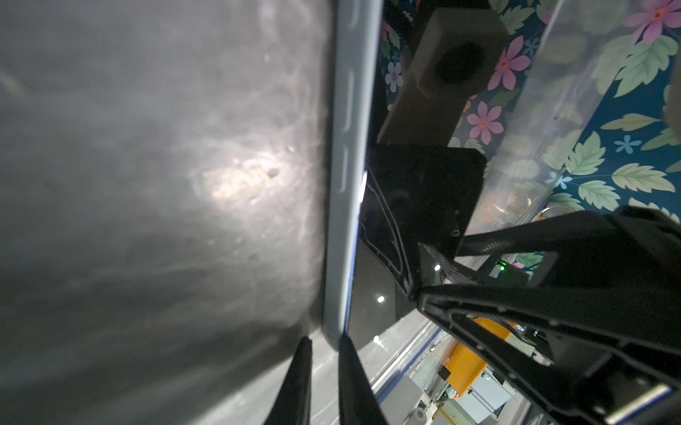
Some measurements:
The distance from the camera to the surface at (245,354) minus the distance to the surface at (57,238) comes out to 4 cm.
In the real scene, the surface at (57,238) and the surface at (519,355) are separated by 13 cm, point to point.
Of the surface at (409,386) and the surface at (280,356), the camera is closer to the surface at (280,356).
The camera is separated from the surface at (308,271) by 8 cm.
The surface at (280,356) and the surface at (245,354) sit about 2 cm from each other.
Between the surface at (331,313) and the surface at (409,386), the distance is 25 cm.
